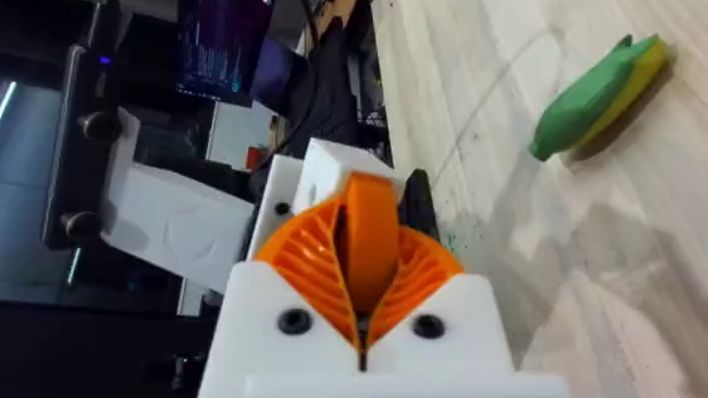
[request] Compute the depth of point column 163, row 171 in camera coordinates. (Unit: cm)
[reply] about 28.1 cm
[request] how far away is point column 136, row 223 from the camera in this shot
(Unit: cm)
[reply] about 27.5 cm
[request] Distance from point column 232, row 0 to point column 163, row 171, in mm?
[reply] about 1710 mm
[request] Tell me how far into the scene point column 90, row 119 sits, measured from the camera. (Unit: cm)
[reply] about 25.1 cm
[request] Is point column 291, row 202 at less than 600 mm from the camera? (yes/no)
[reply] yes
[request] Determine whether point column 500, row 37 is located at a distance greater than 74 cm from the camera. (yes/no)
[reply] no
